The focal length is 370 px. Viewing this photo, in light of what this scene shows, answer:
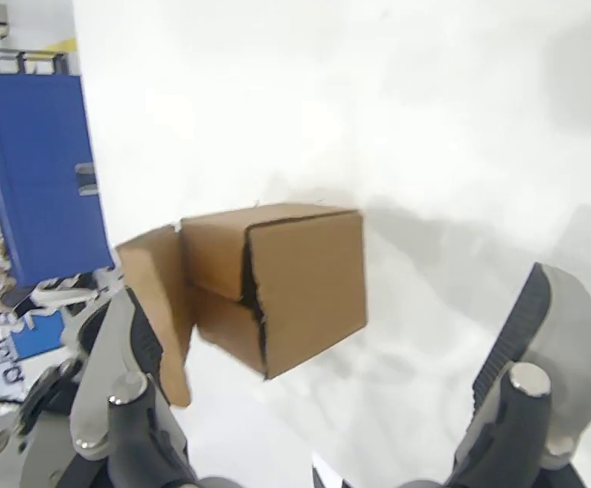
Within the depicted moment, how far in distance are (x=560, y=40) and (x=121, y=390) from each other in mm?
184

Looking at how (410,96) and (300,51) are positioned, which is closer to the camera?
(410,96)

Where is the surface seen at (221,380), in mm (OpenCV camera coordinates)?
(-84, 161, 425)

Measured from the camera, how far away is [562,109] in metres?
0.138

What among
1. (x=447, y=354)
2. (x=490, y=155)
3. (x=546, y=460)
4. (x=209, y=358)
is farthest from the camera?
(x=209, y=358)

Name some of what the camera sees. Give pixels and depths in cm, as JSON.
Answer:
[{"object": "carton", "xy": [279, 286], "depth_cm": 18.0}]

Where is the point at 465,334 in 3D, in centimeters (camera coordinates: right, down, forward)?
(8.9, 4.7, 18.4)

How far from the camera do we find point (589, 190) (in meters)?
0.135

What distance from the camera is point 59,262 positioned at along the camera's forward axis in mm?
1192

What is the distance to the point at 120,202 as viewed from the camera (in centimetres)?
58.3

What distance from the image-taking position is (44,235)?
3.804 ft

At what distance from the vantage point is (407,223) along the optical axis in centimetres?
19.9

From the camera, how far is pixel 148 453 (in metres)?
0.066

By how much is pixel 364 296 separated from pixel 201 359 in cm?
30.0

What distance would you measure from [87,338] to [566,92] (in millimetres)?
231

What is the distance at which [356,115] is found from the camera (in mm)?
212

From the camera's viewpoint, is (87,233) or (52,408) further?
(87,233)

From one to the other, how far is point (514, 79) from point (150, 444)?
0.178m
